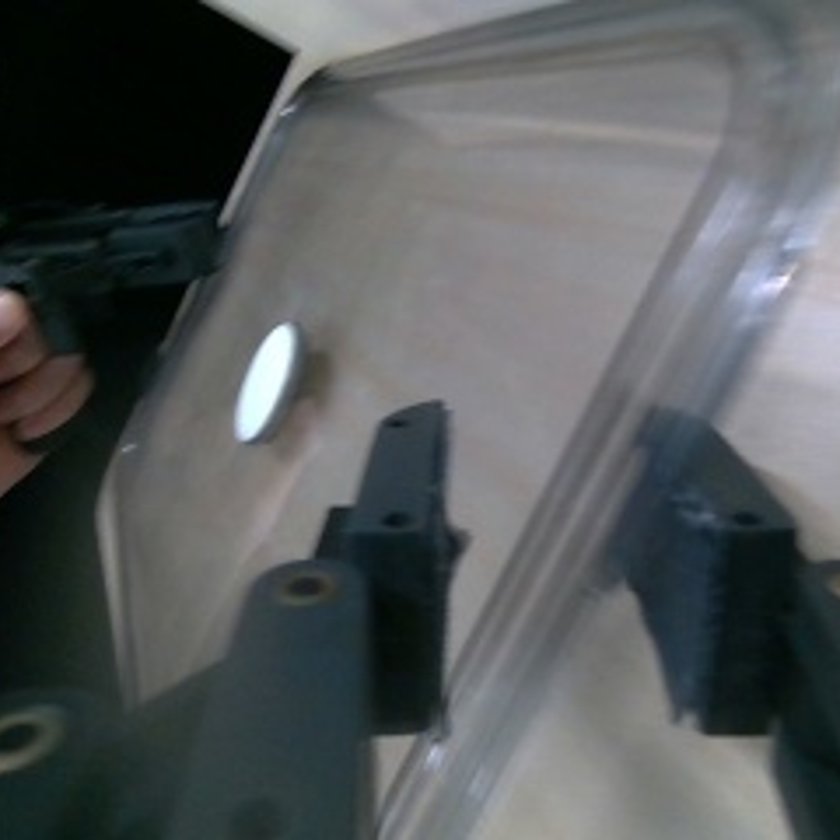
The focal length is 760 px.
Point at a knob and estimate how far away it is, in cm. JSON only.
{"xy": [267, 379], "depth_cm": 23.0}
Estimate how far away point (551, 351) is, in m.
0.140
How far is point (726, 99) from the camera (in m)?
0.125
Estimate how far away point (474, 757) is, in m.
0.123
